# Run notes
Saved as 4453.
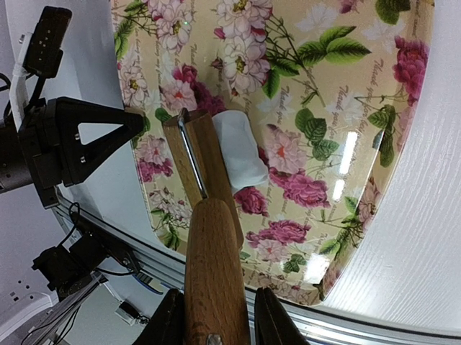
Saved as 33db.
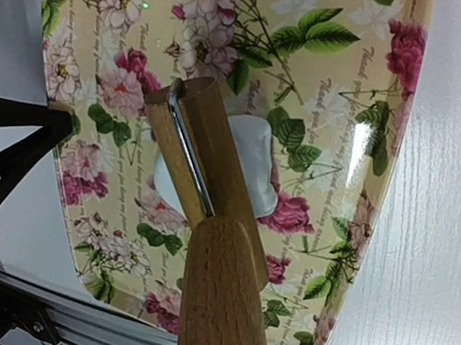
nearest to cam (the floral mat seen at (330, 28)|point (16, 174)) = floral mat seen at (330, 28)
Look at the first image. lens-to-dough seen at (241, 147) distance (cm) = 15.1
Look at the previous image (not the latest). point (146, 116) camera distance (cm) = 19.4
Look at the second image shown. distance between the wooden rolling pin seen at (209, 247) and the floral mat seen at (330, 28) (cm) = 11.2
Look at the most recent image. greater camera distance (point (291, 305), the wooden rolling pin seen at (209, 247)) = point (291, 305)
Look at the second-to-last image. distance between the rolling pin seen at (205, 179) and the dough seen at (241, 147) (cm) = 3.2
